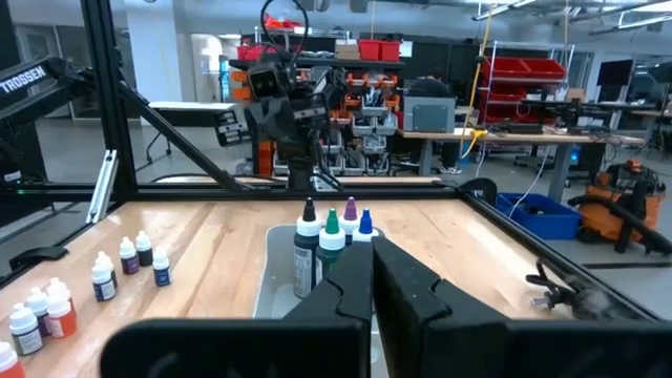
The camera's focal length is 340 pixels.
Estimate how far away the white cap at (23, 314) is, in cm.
30.4
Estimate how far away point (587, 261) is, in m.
2.162
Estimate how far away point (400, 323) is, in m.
0.071
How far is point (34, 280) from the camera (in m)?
0.424
